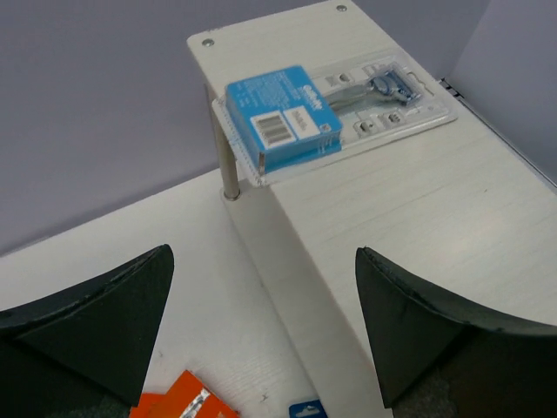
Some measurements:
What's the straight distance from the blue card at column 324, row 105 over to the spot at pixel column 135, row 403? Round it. 23 cm or so.
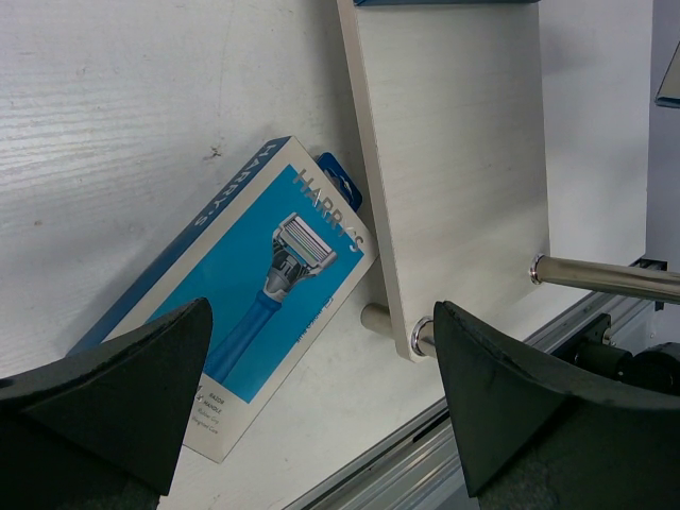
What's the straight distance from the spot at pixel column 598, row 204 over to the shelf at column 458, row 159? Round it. 40 cm or so.
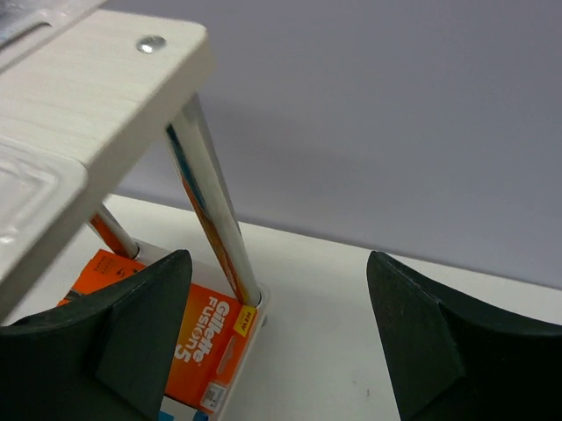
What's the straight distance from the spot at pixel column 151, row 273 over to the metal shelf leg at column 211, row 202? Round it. 10 cm or so.
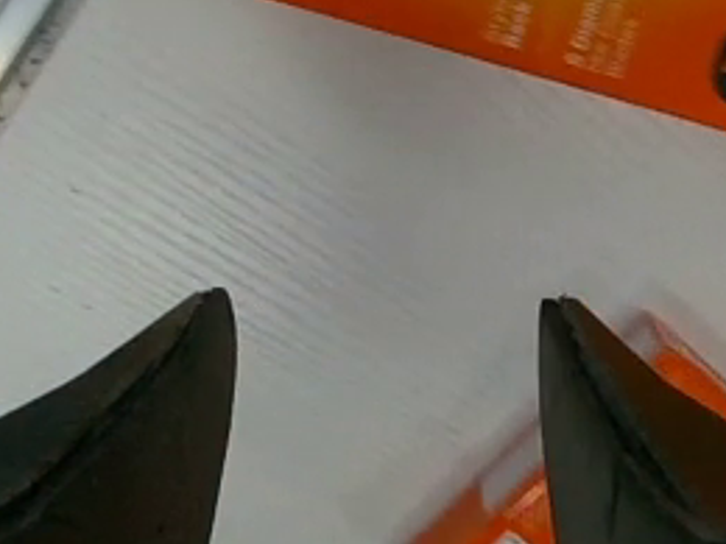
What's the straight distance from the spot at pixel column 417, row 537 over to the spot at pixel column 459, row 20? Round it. 14 cm or so.
